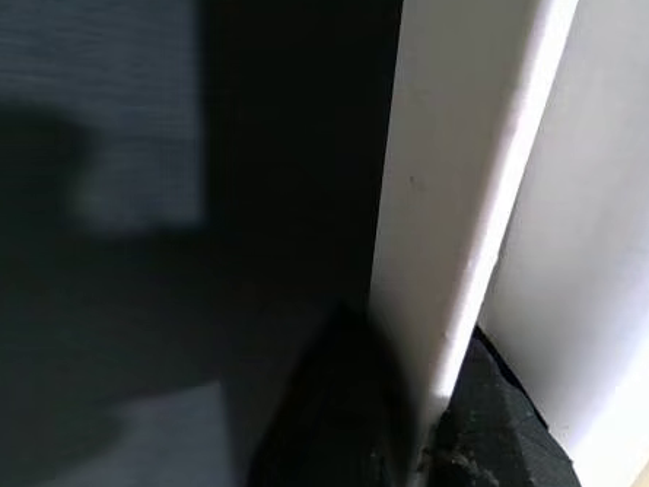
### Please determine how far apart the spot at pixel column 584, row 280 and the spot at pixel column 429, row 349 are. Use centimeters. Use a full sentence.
The Euclidean distance from the spot at pixel column 584, row 280 to the spot at pixel column 429, row 349 measures 2.2 cm.

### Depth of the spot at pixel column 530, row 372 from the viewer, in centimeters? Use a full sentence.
The distance between the lens and the spot at pixel column 530, row 372 is 8.1 cm.

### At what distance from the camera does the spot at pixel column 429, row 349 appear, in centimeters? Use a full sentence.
From where the picture was taken, the spot at pixel column 429, row 349 is about 6.9 cm away.

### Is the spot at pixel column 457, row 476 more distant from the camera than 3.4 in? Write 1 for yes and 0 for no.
0

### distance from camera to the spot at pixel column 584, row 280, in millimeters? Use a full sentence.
The range from the camera to the spot at pixel column 584, row 280 is 73 mm.

